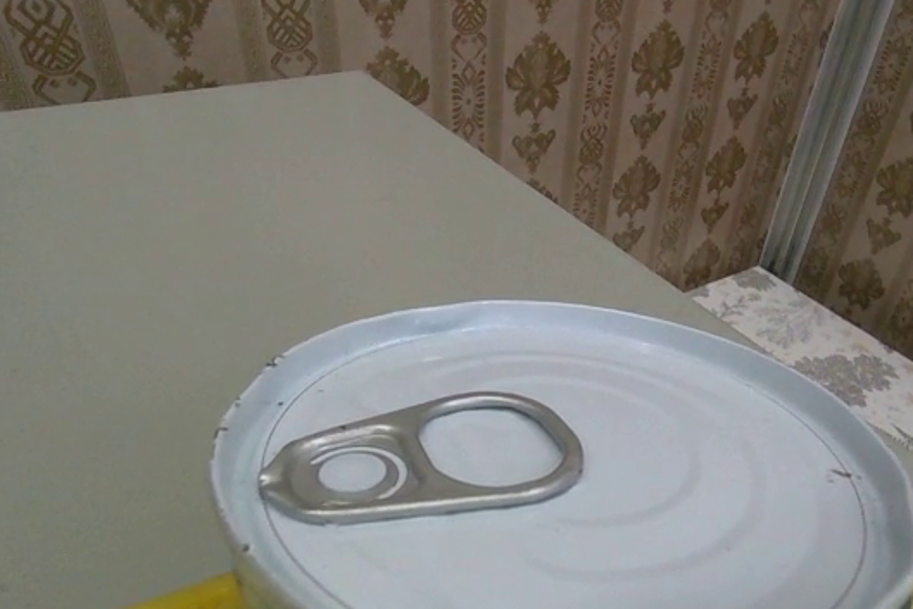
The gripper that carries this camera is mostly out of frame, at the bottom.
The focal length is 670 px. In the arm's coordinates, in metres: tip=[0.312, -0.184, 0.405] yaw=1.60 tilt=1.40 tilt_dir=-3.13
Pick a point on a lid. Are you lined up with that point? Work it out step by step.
Lid: at (687, 575)
Going straight down, the gripper lands at: (543, 597)
Offset right in the picture ≈ 0.012 m
Offset up in the picture ≈ -0.016 m, after correcting for the viewing angle (in raw pixels, the point is above the landing spot)
Picture right, in the arm's axes = (cos(yaw), sin(yaw)) = (cos(1.60), sin(1.60)) = (-0.029, 1.000)
Picture up, in the arm's axes = (-sin(yaw), cos(yaw)) = (-1.000, -0.029)
Move = offset right × picture right + offset up × picture up = 0.012 × (-0.029, 1.000) + (-0.016) × (-1.000, -0.029) = (0.016, 0.012) m
Goal = tip + move = (0.312, -0.184) + (0.016, 0.012) = (0.328, -0.172) m
Distance to move = √(0.016² + 0.012²) = 0.02000 m
Lined up (within 0.02 m)? 0.02000 ≥ 0.02, so no
